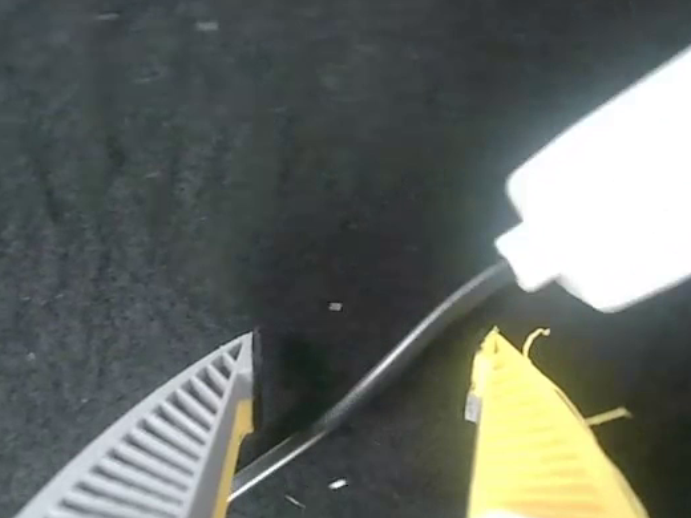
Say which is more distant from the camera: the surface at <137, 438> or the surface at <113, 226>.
The surface at <113, 226>, it's more distant.
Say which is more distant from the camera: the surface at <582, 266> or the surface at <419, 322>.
The surface at <419, 322>, it's more distant.
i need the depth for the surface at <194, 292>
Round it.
About 13 cm.
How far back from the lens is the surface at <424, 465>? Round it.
14 cm, roughly.
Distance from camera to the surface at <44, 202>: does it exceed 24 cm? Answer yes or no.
No.
